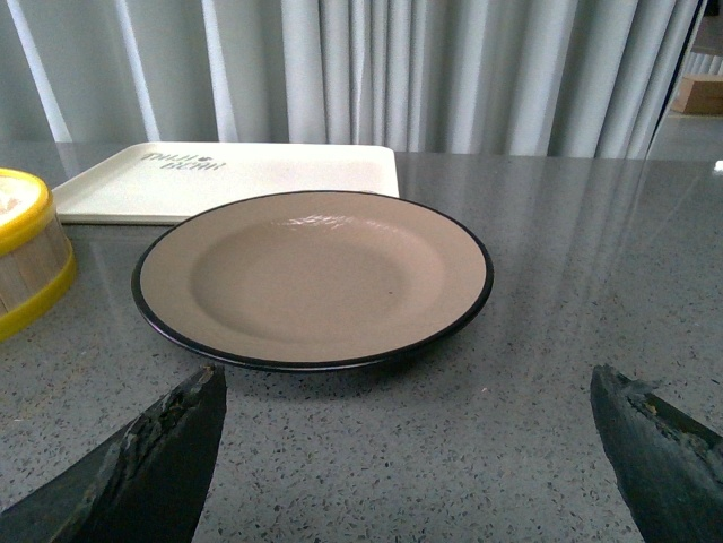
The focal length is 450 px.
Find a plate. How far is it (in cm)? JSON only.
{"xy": [312, 277], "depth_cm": 32.7}
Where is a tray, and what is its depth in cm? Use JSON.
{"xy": [227, 178], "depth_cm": 57.1}
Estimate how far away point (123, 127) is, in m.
0.75
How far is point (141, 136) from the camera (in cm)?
74.5
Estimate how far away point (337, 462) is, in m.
0.21
